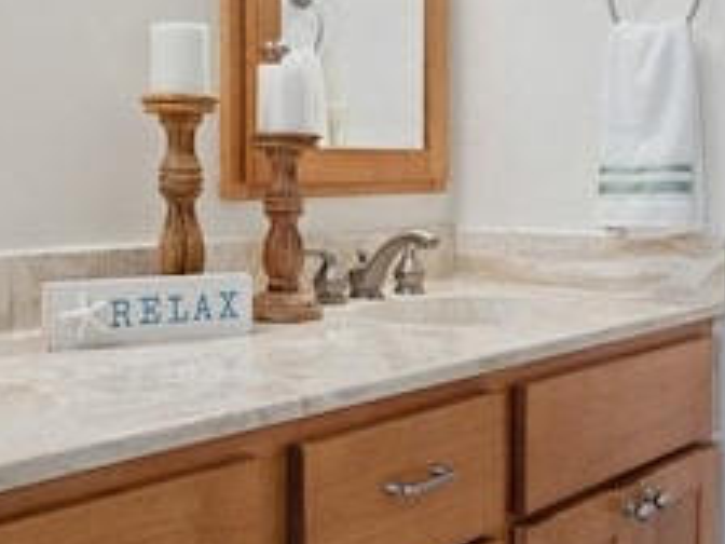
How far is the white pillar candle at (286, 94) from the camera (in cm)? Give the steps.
Edge pixels: (292, 53), (292, 136)
Physical size ≈ 12.2 cm
Apparent size = 136 − 53 = 83 px
Focal length ≈ 1110 px
Depth = focal length × physical size / apparent size = 1110 × 12.2 / 83 = 163.2 cm
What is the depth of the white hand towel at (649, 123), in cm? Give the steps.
Edge pixels: (650, 21), (649, 229)
Physical size ≈ 34.5 cm
Apparent size = √((650 − 649)² + (229 − 21)²) = 208 px
Depth = focal length × physical size / apparent size = 1110 × 34.5 / 208 = 184.1 cm
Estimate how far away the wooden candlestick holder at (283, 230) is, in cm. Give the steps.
Edge pixels: (288, 134), (287, 323)
Physical size ≈ 28.1 cm
Apparent size = √((288 − 287)² + (323 − 134)²) = 189 px
Depth = focal length × physical size / apparent size = 1110 × 28.1 / 189 = 165.0 cm
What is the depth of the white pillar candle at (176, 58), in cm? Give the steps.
Edge pixels: (180, 21), (180, 96)
Physical size ≈ 10.1 cm
Apparent size = 96 − 21 = 75 px
Depth = focal length × physical size / apparent size = 1110 × 10.1 / 75 = 149.5 cm
